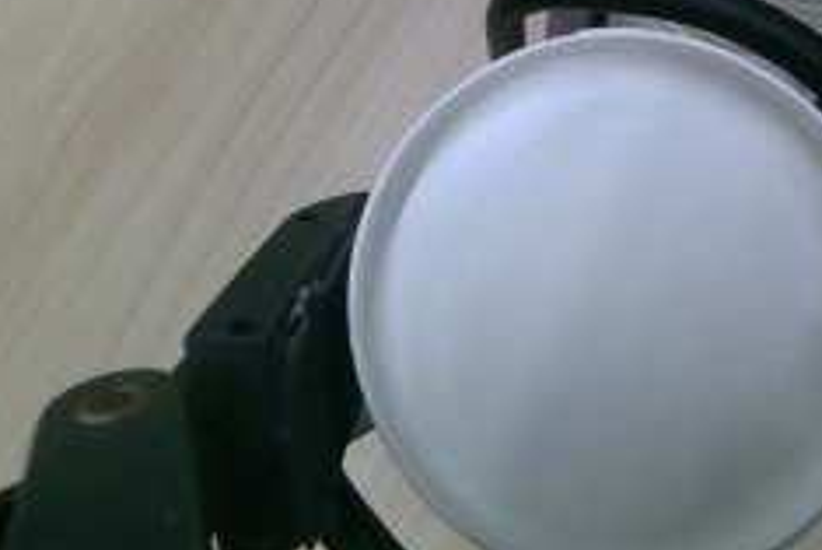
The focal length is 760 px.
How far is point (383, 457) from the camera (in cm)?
21.3
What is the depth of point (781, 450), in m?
0.07
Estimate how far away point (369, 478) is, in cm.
21.1
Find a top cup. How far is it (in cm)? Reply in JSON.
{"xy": [627, 310], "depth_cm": 7.5}
